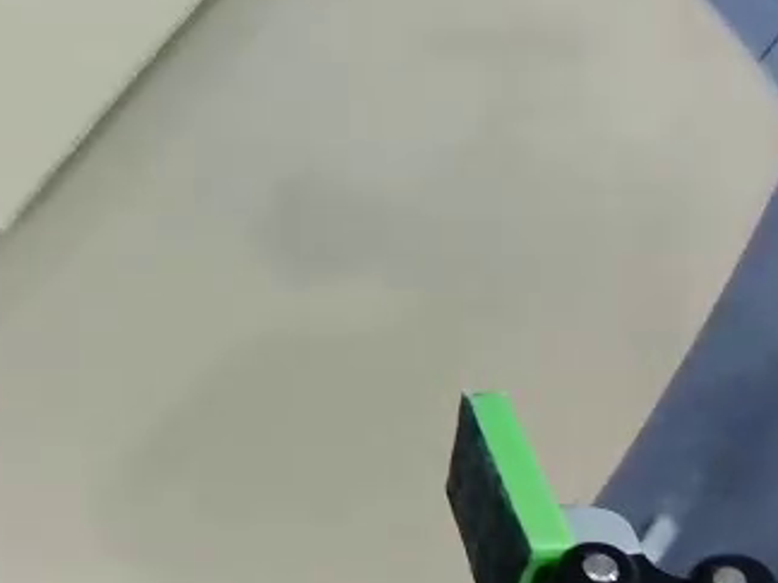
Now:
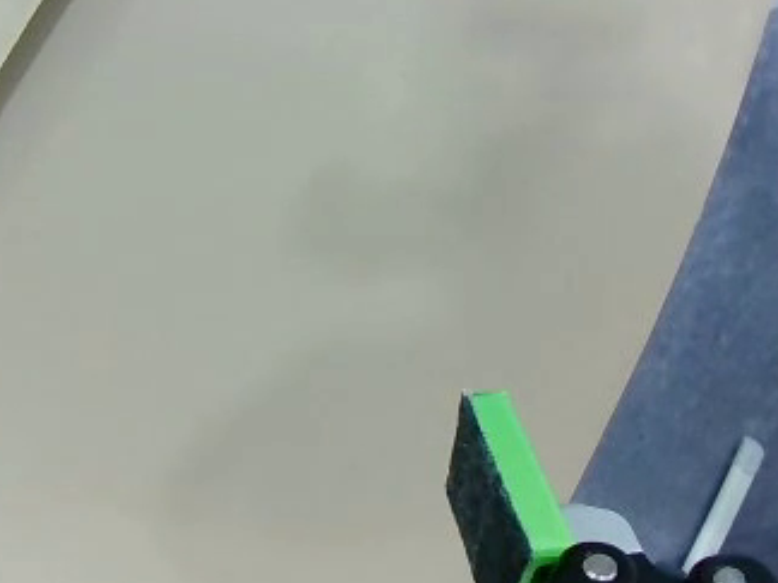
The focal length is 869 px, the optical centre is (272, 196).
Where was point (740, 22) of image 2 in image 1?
[757, 179]
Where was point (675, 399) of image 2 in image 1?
hidden
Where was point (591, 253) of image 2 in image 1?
[590, 376]
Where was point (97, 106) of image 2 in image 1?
[169, 179]
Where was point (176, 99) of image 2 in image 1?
[246, 184]
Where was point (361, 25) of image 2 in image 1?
[426, 138]
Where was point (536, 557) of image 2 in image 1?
on the gripper
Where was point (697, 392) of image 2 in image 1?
[621, 466]
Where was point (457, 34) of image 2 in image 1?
[510, 160]
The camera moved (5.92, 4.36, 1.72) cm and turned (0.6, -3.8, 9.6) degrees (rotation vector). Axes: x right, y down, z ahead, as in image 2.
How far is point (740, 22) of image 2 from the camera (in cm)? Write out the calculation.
Match in image 1: (757, 179)
Lens distortion: too large to triangulate
Depth by eye ≈ 46.1 cm
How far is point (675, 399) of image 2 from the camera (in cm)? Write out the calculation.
Match in image 1: hidden, so can't triangulate
Depth by eye ≈ 140.7 cm
